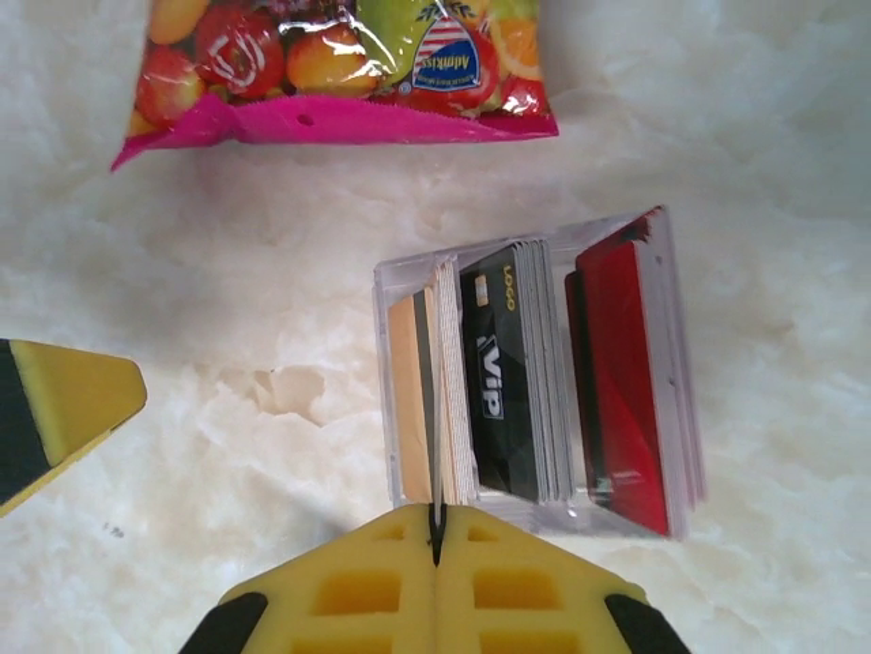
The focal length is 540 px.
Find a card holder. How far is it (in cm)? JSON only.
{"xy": [534, 348], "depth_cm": 17.3}
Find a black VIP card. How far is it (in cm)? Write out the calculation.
Position in the image: (494, 353)
Endpoints: (485, 257), (508, 492)
Size in the image = sqrt((508 - 485)^2 + (492 - 257)^2) = 236 px
Physical size ≈ 8.4 cm
Distance = focal length * physical size / size in the image = 540 * 8.4 / 236 = 19.2 cm
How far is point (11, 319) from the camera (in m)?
0.32
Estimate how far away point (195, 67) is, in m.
0.24
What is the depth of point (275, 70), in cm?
23.0
